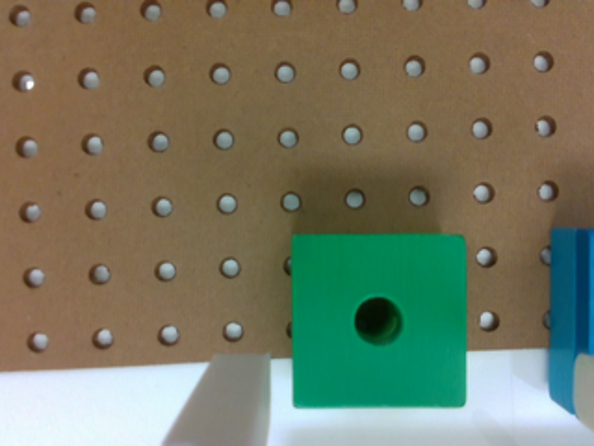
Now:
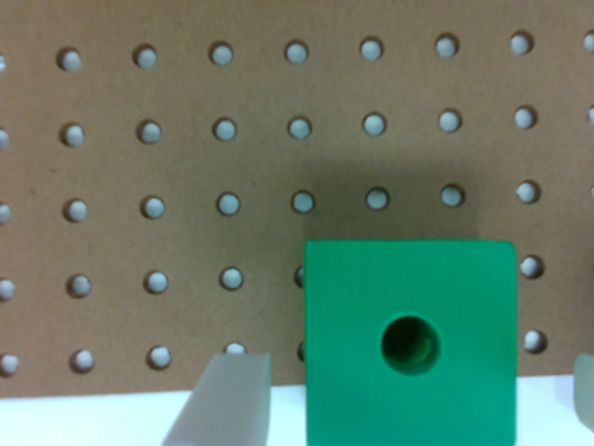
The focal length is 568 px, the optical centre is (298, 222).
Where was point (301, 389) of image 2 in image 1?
[289, 361]
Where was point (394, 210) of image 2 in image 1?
[369, 209]
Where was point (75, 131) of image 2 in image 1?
[95, 141]
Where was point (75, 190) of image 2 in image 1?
[95, 192]
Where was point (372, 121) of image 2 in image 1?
[350, 132]
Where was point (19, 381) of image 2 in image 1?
[49, 356]
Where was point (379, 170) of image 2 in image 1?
[356, 174]
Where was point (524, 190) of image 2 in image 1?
[480, 191]
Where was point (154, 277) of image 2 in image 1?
[164, 267]
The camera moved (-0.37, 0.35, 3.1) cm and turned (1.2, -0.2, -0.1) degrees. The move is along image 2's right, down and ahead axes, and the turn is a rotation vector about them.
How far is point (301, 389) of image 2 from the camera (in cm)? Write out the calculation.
Match in image 1: (289, 361)
Lens distortion: small
Corrected for the turn = (289, 361) rotated by (-1.2, 0.2, 0.1) degrees = (291, 374)
Parallax in y = 374 - 389 = -15 px
Pixels from centre = 374 - 222 = 152 px
Depth = (focal length * move down - pixels from centre * move ahead) / parallax = (568 * 0.35 - 152 * 3.1) / (-15) = (198.8 - 471.2) / (-15) = -272.4 / (-15) = 18.2 cm
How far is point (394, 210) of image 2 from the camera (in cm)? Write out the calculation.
Match in image 1: (369, 209)
Lens distortion: small
Corrected for the turn = (369, 209) rotated by (-1.2, 0.2, 0.1) degrees = (371, 221)
Parallax in x = 371 - 394 = -23 px
Pixels from centre = 371 - 298 = 73 px
Depth = (focal length * move right - pixels from centre * move ahead) / parallax = (568 * (-0.37) - 73 * 3.1) / (-23) = (-210.16 - 226.3) / (-23) = -436.46 / (-23) = 19.0 cm
